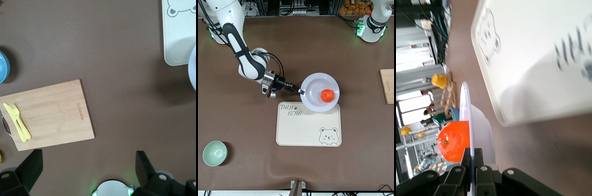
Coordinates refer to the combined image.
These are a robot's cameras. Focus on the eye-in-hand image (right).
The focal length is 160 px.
- From where the camera is, is the point at (563, 48) the more distant one compared to the point at (511, 35)?
- Nope.
- Distance between the orange near (453, 140) and the point at (511, 35) please
[cm] Reply in plain English.
- ~19.7 centimeters
- Guess how far the orange near (453, 140) is from the lens. [cm] Reply in plain English.
- It's 21.4 centimeters away.
- camera to the point at (568, 174) distance pls
[cm] Reply in plain English.
- 23.5 centimeters from the camera.
- Can you measure the point at (474, 47) to the point at (568, 174), in cm? Reply in plain English.
- It's about 35.9 centimeters.
